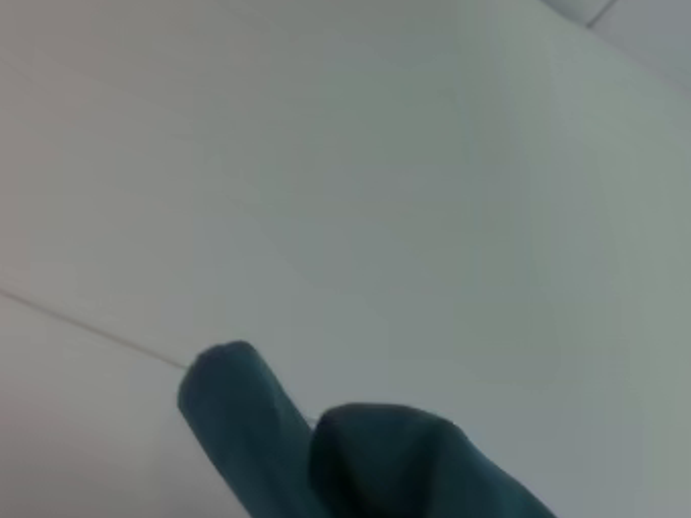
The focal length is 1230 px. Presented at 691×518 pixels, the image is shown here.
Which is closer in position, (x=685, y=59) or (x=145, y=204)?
(x=145, y=204)

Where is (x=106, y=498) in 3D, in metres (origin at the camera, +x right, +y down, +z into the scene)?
(-0.063, 0.063, 0.332)

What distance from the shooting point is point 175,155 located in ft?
1.545

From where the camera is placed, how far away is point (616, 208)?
76.1cm

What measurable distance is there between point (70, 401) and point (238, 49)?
0.845ft

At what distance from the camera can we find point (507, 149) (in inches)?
27.81

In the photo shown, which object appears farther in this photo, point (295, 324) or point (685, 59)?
point (685, 59)

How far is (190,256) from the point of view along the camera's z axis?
431mm

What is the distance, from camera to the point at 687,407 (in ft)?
2.051

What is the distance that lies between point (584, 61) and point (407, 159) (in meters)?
0.376

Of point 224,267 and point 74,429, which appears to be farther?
point 224,267

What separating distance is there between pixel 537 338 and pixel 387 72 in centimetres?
18.2

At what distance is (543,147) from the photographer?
0.748 meters

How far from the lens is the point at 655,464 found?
559 millimetres

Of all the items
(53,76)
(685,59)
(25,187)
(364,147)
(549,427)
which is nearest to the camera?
(25,187)

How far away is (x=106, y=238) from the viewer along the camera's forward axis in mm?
409

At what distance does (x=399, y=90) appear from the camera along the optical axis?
0.660m

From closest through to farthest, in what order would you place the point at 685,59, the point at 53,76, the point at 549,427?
the point at 53,76 → the point at 549,427 → the point at 685,59

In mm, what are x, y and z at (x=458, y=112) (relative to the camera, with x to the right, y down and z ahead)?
(63, -83, 695)

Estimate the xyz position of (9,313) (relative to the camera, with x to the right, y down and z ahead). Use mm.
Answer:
(-94, 15, 357)

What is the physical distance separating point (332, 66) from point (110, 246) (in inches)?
9.64

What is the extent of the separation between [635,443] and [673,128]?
478 mm

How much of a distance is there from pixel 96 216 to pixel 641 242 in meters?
0.428
